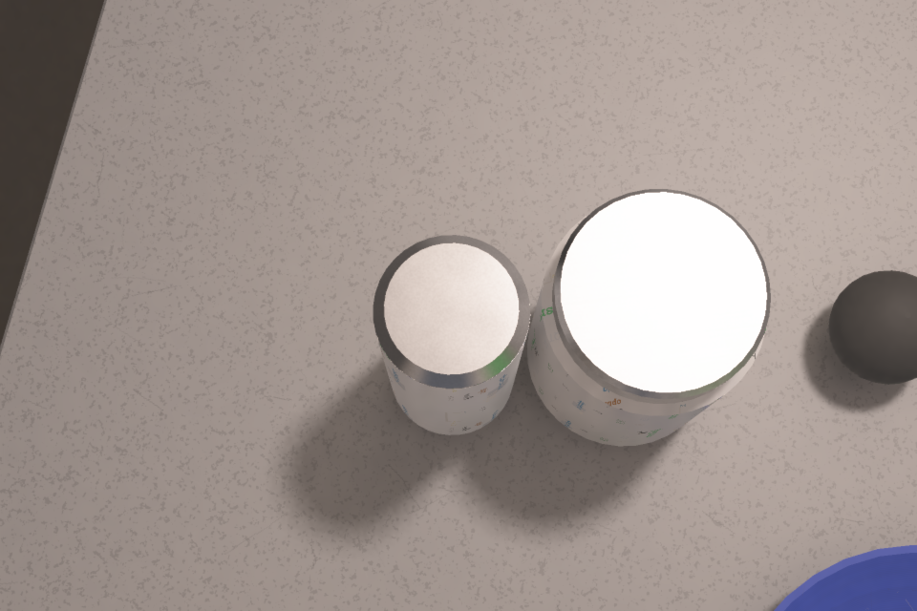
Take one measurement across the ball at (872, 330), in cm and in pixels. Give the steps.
Physical size ≈ 4.5 cm
Endpoints: (872, 272), (872, 381)
Size in the image = 381 - 272 = 109 px
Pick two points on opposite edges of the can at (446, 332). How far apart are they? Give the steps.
Physical size ≈ 5.1 cm
Endpoints: (372, 312), (521, 353)
Size in the image = √((521 - 372)² + (353 - 312)²) = 155 px
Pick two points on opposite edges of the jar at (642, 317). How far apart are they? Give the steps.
Physical size ≈ 8.0 cm
Endpoints: (541, 288), (758, 350)
Size in the image = √((758 - 541)² + (350 - 288)²) = 226 px
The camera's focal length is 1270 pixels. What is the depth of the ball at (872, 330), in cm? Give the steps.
Distance = focal length × physical size / size in the image = 1270 × 4.5 / 109 = 52.4 cm
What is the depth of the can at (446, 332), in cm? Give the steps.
Distance = focal length × physical size / size in the image = 1270 × 5.1 / 155 = 41.8 cm
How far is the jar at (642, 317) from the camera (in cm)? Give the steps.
Distance = focal length × physical size / size in the image = 1270 × 8.0 / 226 = 45.0 cm
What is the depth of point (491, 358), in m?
0.418
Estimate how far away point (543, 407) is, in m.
0.549
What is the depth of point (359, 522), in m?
0.538
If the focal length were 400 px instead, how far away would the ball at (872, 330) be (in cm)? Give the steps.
Distance = focal length × physical size / size in the image = 400 × 4.5 / 109 = 16.5 cm
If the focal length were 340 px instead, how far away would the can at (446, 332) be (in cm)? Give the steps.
Distance = focal length × physical size / size in the image = 340 × 5.1 / 155 = 11.2 cm
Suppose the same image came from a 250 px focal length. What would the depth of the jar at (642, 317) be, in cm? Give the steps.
Distance = focal length × physical size / size in the image = 250 × 8.0 / 226 = 8.8 cm
